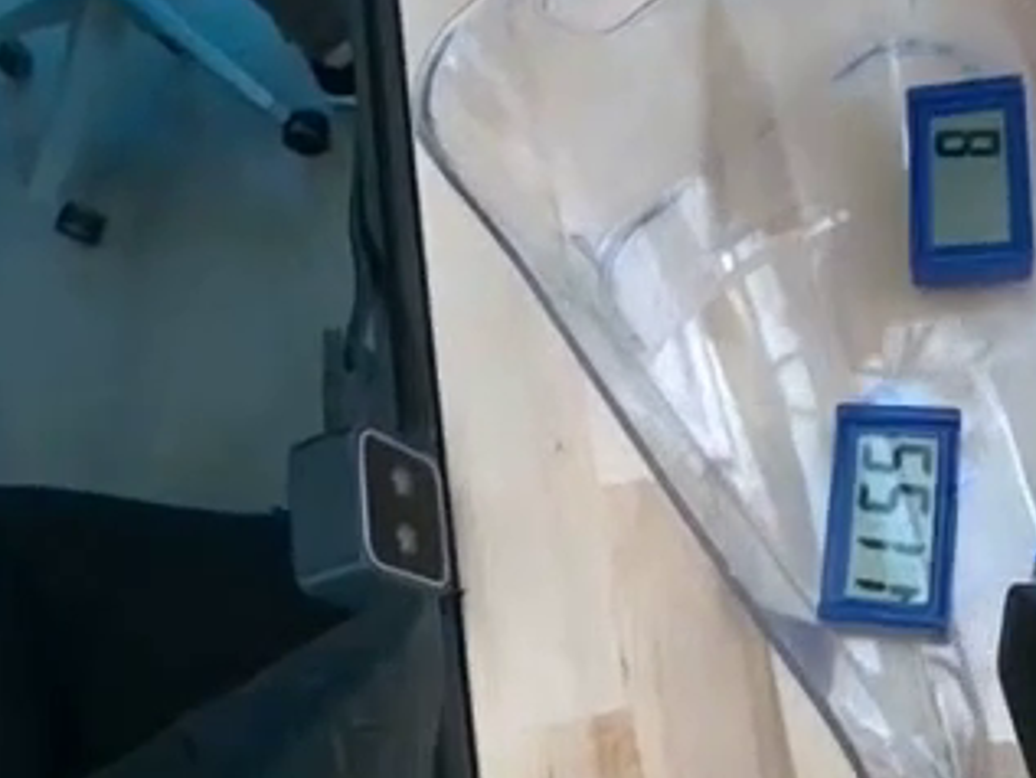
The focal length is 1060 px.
To fit around the blue rectangle at pixel (864, 416), the fingers should spread 0.034 m.
From the image, the width of the small blue clock at pixel (887, 590) is estimated at 0.034 m.
The blue rectangle at pixel (864, 416) has a depth from the camera of 0.298 m.
Physically, the blue rectangle at pixel (864, 416) is about 0.061 m in length.
At its longest, the small blue clock at pixel (887, 590) measures roughly 0.061 m.
In this image, the depth of the small blue clock at pixel (887, 590) is roughly 0.283 m.
